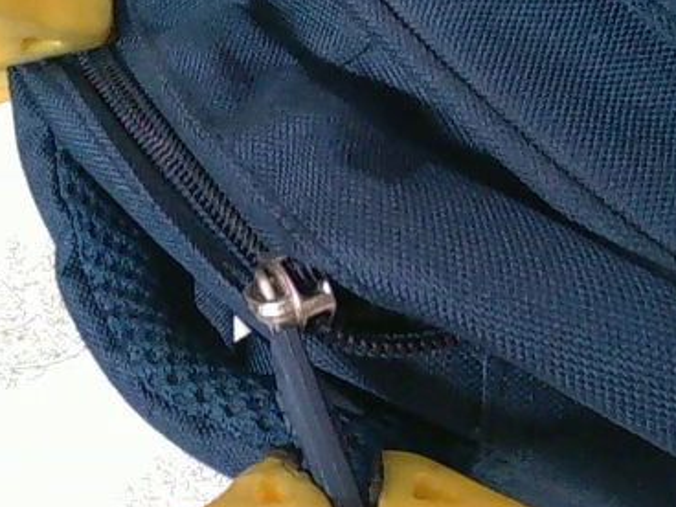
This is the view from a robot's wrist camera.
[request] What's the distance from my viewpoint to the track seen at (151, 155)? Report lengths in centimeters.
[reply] 11.5
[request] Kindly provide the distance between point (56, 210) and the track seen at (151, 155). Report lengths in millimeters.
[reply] 25
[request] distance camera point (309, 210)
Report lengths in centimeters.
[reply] 9.7
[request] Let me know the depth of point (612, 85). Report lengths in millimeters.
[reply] 88
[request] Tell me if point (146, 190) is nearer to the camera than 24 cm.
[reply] Yes.
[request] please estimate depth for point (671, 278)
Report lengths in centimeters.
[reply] 8.7
